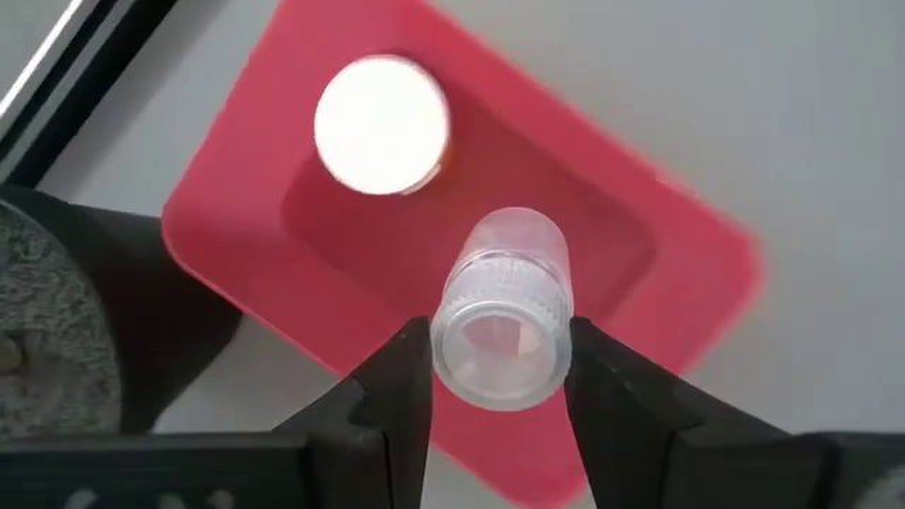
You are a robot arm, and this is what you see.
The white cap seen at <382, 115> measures 5.0 centimeters across.
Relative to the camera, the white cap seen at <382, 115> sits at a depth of 16.9 centimeters.
